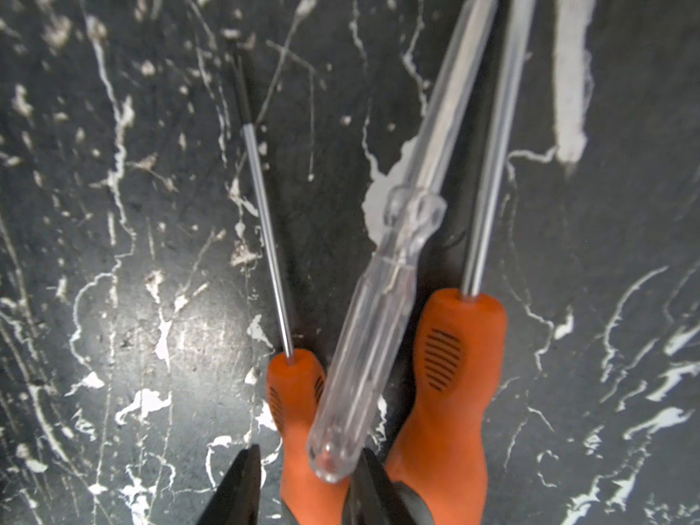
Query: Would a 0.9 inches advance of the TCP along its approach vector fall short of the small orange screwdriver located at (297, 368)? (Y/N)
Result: N
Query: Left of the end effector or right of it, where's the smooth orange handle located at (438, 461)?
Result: right
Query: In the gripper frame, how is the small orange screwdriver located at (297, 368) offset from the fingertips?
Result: 0.2 inches to the left; 1.0 inches up; 0.4 inches forward
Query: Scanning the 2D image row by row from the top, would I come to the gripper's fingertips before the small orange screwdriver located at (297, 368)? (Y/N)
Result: N
